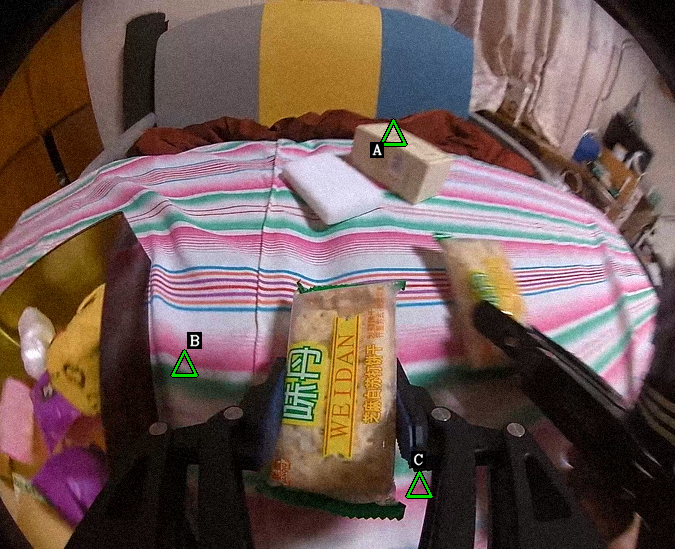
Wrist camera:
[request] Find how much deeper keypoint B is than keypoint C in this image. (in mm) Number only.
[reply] 22
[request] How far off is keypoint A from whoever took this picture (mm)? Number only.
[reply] 237
